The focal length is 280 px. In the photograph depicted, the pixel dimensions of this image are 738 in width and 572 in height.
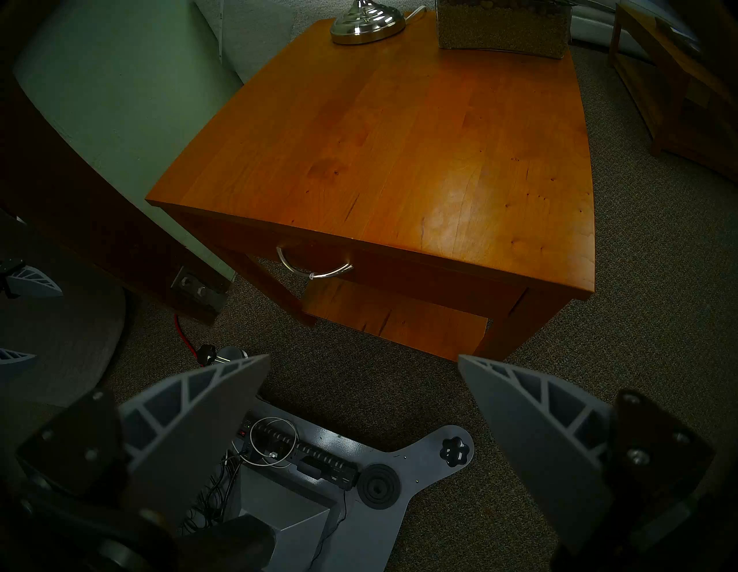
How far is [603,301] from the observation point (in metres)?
0.747

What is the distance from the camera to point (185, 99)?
72.6cm

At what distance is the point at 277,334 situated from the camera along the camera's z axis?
0.919 m

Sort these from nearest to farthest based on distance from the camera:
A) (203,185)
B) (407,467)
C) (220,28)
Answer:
(203,185) → (407,467) → (220,28)

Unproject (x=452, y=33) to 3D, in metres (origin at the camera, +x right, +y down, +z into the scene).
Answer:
(0.136, -0.388, 0.372)

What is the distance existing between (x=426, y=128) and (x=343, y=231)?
6.54 inches

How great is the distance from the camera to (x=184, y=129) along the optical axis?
2.476 ft

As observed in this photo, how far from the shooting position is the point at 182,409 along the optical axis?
65 mm

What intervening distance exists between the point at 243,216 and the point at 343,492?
62.1 cm

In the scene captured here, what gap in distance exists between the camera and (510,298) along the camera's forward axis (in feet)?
0.855

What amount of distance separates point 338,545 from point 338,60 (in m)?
0.979

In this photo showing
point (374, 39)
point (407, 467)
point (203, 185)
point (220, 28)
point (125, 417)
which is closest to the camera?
point (125, 417)

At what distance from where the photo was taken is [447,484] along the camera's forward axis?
64.1 centimetres

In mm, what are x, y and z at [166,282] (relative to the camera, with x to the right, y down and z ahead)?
(-592, -2, 787)

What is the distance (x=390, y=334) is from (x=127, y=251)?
28.56 inches

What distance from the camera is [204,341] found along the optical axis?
964 millimetres

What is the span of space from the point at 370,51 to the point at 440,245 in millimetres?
423

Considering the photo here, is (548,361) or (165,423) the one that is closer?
(165,423)

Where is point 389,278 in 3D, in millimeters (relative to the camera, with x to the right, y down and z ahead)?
(29, -6, 325)

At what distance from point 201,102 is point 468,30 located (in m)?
0.804

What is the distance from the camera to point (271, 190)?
1.048 ft

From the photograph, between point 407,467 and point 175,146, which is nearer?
point 407,467

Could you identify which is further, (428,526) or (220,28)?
(220,28)
